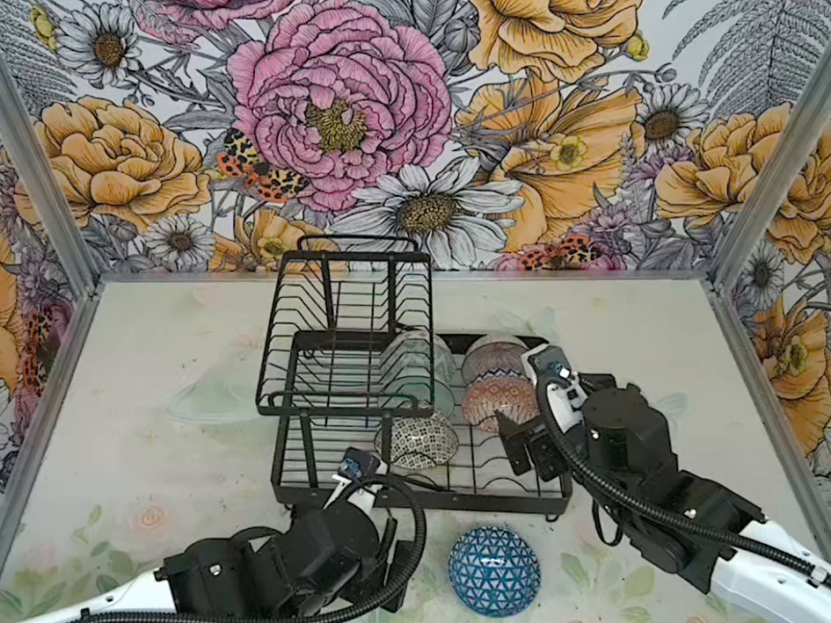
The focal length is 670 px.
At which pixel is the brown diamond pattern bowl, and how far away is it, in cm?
(425, 440), 99.1 cm
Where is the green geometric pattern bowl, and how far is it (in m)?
(423, 367), 0.791 m
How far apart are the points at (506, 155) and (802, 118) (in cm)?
44.0
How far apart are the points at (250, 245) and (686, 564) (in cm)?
90.9
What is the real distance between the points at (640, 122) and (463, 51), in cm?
30.7
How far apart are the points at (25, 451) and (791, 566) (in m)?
1.038
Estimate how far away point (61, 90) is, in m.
0.992
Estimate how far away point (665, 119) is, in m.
1.039
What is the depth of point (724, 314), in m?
1.244
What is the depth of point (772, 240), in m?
1.137
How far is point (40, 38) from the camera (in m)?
0.932
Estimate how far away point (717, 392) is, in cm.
108.2
